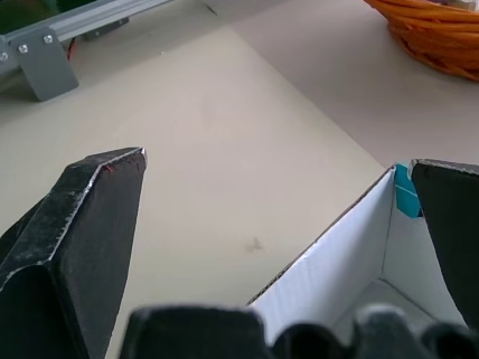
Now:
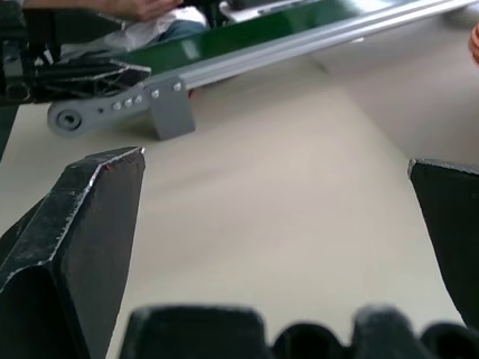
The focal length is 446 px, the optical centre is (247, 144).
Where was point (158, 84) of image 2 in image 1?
[25, 37]
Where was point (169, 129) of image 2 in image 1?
[48, 89]
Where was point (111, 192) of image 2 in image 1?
on the gripper
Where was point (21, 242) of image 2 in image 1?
on the gripper
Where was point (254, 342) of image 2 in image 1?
on the gripper
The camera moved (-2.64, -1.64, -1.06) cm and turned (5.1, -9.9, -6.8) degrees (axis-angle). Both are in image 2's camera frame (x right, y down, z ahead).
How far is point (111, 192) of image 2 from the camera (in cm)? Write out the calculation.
Same point in image 1: it moves with the camera, so can't triangulate
Estimated depth ≈ 8.1 cm
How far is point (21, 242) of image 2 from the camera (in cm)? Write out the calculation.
Same point in image 1: it moves with the camera, so can't triangulate
Estimated depth ≈ 6.3 cm
